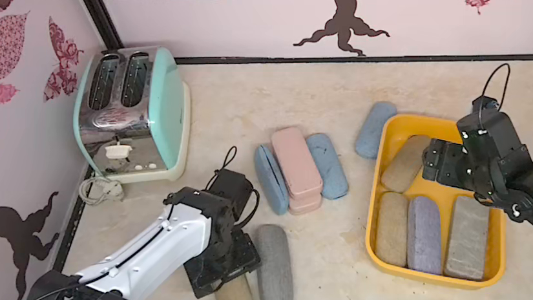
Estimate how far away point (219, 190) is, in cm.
72.1
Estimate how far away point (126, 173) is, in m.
1.003
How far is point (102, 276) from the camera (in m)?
0.466
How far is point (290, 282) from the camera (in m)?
0.848
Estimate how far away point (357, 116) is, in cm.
111.9
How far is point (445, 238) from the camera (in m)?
0.916
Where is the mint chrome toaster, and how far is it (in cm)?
(131, 107), 89.6 cm
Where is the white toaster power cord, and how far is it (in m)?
(94, 191), 0.990 m
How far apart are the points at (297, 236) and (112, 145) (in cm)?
40.1
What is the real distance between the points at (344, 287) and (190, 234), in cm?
39.2
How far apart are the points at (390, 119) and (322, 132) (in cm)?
16.7
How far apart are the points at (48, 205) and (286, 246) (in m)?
0.493
